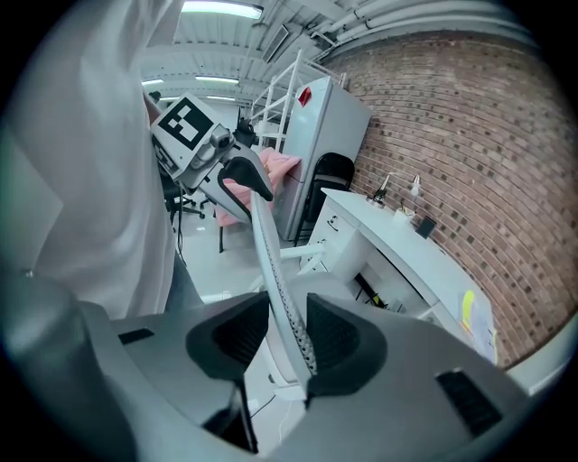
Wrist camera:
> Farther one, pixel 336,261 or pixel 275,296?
pixel 336,261
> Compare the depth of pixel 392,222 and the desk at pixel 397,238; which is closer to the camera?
the desk at pixel 397,238
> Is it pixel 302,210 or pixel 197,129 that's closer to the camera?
pixel 197,129
